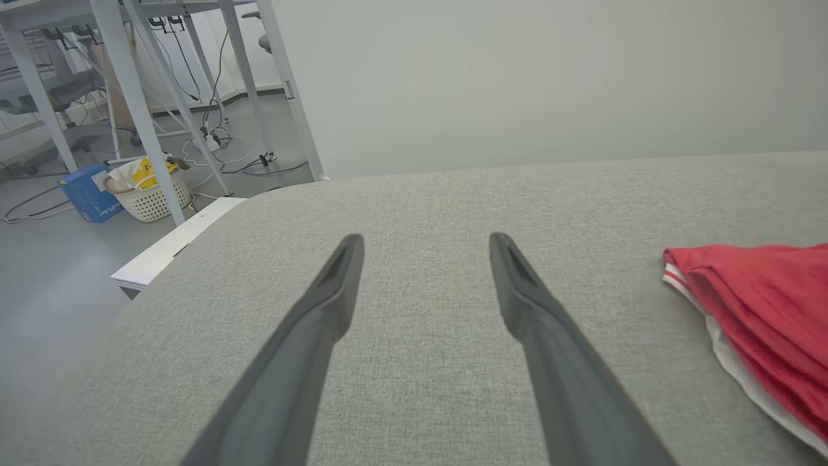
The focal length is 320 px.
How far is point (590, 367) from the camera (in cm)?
6.2
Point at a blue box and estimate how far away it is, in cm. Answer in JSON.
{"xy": [90, 197], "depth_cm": 126.0}
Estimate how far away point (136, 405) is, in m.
0.21
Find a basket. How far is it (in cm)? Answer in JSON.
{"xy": [152, 197], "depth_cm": 120.6}
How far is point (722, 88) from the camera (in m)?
0.52
